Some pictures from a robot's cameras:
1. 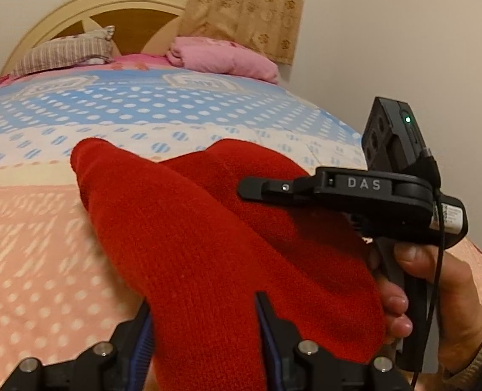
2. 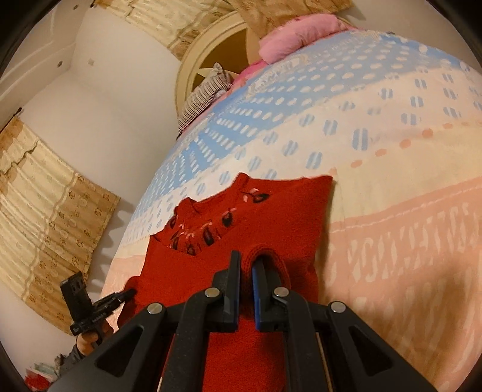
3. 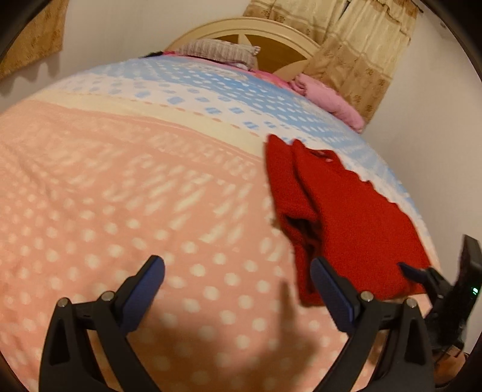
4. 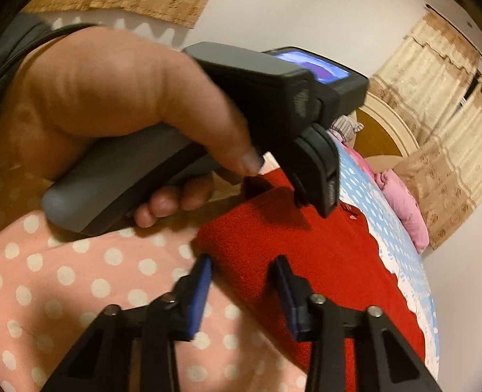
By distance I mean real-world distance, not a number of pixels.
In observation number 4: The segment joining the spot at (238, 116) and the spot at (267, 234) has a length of 77 millimeters.
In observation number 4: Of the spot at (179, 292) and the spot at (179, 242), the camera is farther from the spot at (179, 242).
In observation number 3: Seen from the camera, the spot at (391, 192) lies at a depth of 444 millimeters.
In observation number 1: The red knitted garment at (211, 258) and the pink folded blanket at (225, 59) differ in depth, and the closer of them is the red knitted garment.
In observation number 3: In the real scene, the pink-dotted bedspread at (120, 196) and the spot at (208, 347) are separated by 130 millimeters, point to point.
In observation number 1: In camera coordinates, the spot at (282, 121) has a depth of 693 millimeters.
